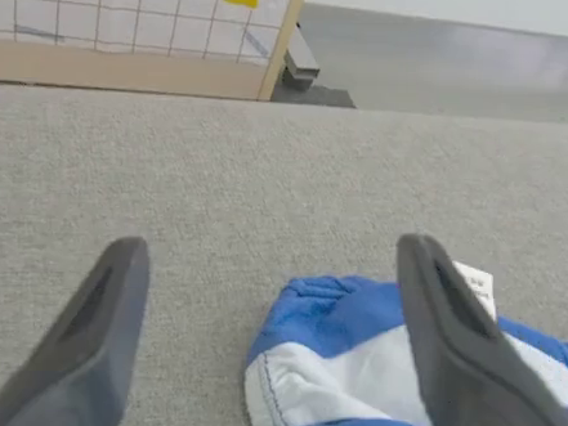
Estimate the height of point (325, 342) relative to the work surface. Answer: 2.4 cm
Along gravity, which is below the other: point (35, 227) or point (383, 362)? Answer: Point (35, 227)
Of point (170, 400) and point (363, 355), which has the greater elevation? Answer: Point (363, 355)
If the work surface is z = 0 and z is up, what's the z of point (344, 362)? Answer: 2.6 cm
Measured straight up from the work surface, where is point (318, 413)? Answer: 2.5 cm
